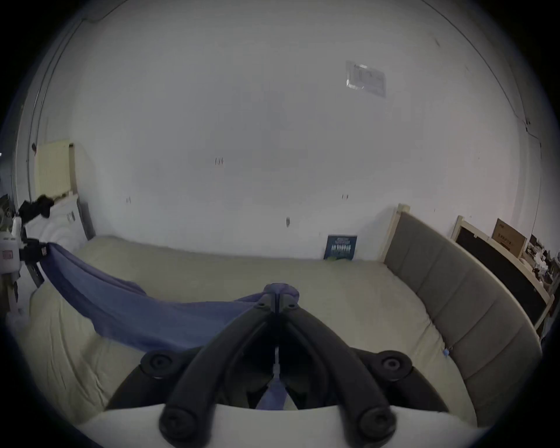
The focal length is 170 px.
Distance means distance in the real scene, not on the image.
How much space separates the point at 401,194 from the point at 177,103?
1.25 m

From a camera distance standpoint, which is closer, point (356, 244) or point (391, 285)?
point (391, 285)

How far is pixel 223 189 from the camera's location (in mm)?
730

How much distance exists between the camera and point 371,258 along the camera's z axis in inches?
35.76

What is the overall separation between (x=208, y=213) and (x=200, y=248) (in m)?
0.22

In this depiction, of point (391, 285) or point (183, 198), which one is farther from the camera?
point (183, 198)

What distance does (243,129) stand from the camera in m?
0.63

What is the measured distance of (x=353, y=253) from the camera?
0.89 m

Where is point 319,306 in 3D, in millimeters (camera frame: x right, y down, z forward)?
(142, 295, 536)

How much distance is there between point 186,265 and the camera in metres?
0.68

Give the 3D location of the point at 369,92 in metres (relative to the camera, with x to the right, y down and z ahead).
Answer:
(0.432, -0.637, 0.553)

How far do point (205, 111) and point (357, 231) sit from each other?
0.96 meters

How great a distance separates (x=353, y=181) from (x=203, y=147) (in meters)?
0.72

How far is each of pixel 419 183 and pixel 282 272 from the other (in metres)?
0.92

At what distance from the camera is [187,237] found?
32.10 inches

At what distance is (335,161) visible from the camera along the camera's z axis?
0.70 meters

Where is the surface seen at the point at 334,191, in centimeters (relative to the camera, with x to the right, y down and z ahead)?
(25.9, -15.7, 74.9)

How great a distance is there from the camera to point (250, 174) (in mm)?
709

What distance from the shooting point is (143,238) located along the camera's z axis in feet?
2.66

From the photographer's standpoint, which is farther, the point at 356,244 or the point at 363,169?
the point at 356,244

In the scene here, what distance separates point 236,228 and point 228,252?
0.15 m
